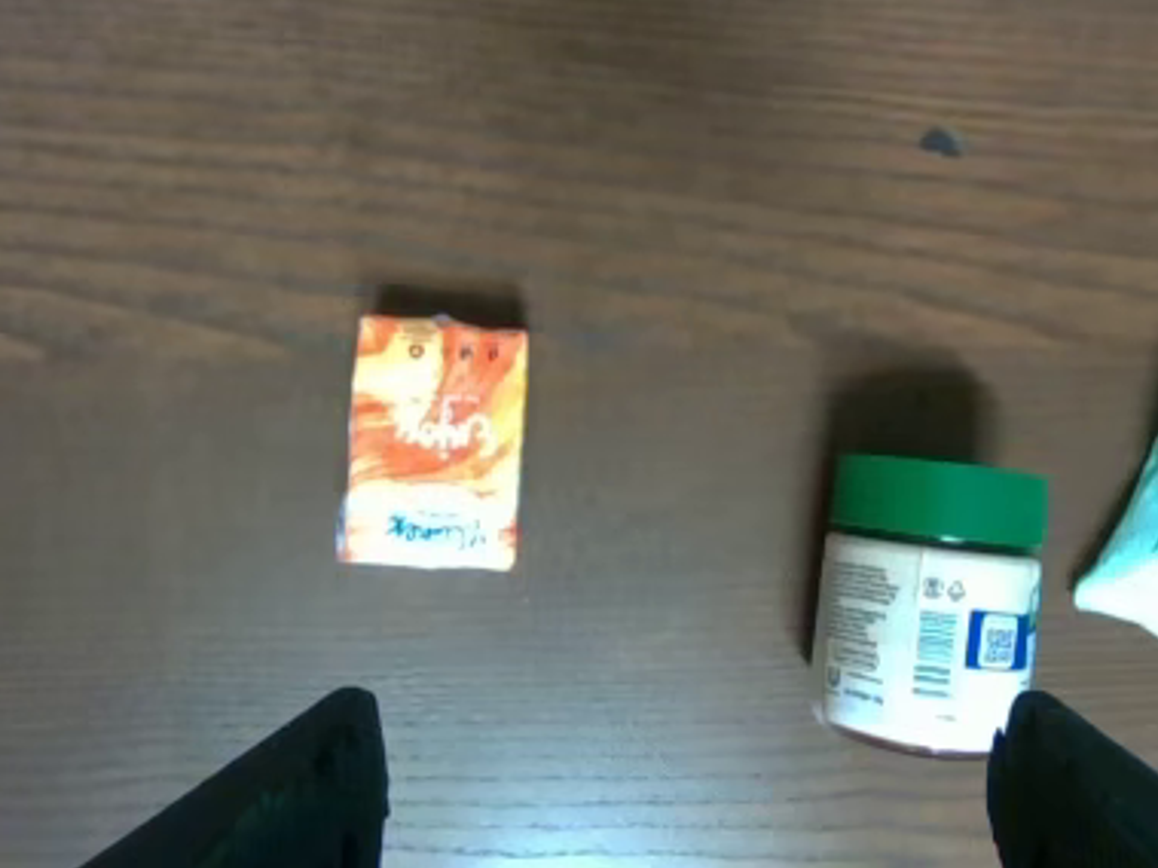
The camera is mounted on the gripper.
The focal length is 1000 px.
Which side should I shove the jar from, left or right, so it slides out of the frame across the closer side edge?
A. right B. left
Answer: B.
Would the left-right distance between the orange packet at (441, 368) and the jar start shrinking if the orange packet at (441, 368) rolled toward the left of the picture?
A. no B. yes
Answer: A.
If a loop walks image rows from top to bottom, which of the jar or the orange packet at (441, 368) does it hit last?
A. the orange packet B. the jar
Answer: B.
